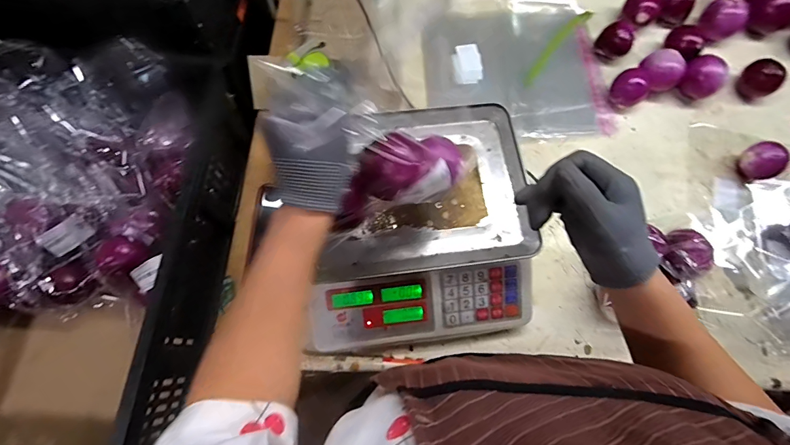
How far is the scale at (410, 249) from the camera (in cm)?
55.7
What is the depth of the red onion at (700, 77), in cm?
70.9
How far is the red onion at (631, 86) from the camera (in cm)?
71.1
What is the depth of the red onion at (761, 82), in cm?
71.8
